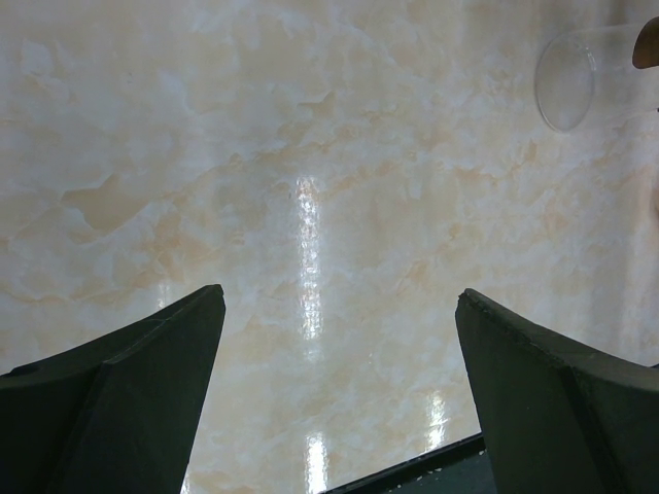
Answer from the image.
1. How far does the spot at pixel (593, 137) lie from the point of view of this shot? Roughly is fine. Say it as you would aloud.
forty-one centimetres
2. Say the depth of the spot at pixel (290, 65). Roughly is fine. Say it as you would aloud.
twenty-six centimetres
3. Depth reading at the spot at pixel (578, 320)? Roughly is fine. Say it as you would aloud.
forty-four centimetres
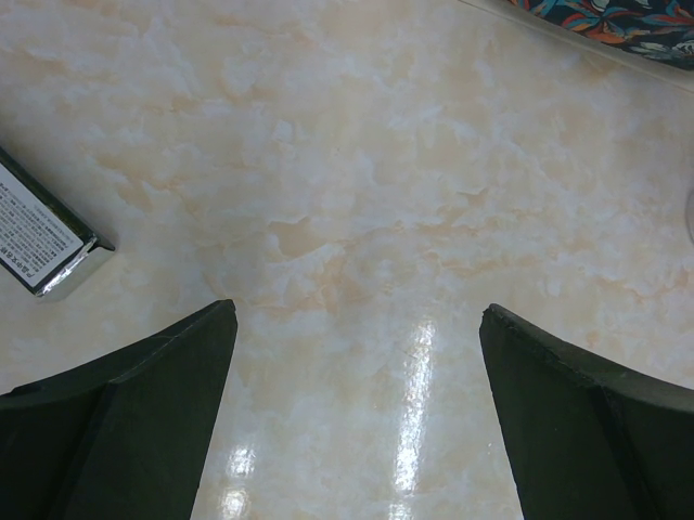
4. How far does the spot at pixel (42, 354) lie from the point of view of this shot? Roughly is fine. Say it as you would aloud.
twenty-seven centimetres
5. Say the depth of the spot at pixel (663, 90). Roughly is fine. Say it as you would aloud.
thirty-nine centimetres
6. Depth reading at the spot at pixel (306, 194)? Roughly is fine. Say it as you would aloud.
thirty-one centimetres
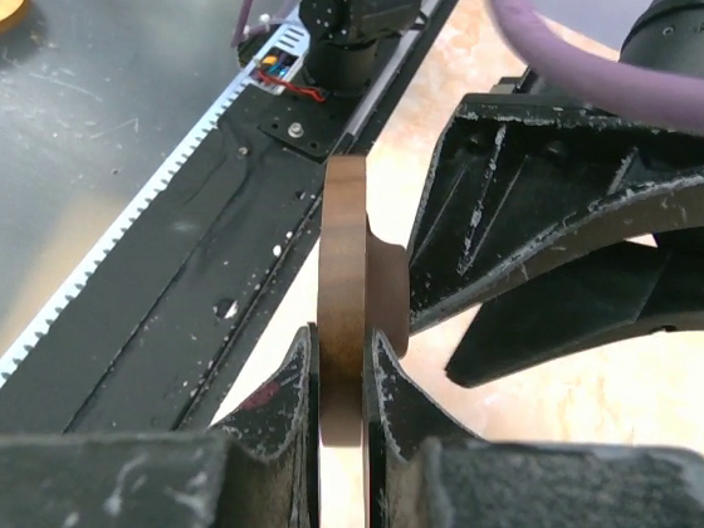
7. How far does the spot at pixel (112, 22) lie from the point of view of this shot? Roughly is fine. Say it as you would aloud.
forty-eight centimetres
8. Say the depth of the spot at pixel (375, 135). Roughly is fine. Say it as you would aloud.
forty-eight centimetres
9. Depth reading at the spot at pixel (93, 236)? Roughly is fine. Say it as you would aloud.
thirty-nine centimetres
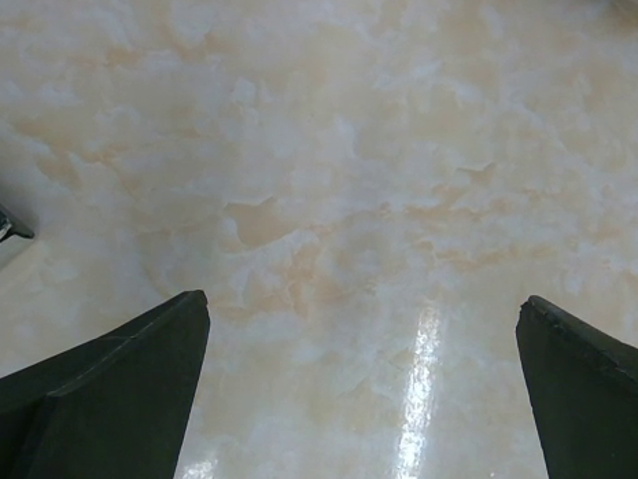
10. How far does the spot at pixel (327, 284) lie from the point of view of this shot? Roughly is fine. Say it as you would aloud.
thirty-three centimetres
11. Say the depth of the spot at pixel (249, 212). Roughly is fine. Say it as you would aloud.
thirty-two centimetres
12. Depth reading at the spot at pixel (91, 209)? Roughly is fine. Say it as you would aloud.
thirty-one centimetres
